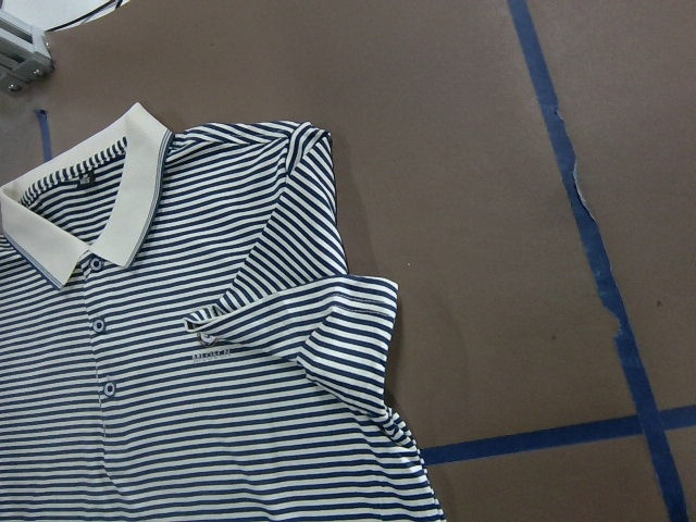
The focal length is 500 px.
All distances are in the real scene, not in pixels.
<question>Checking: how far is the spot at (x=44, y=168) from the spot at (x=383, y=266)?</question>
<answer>around 0.319 m</answer>
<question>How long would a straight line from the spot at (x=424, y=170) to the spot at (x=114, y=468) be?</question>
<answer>around 0.315 m</answer>
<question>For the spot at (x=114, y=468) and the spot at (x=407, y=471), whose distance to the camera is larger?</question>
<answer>the spot at (x=114, y=468)</answer>
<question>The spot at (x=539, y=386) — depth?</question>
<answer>around 0.279 m</answer>
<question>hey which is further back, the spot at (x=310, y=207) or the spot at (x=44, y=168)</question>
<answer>the spot at (x=44, y=168)</answer>
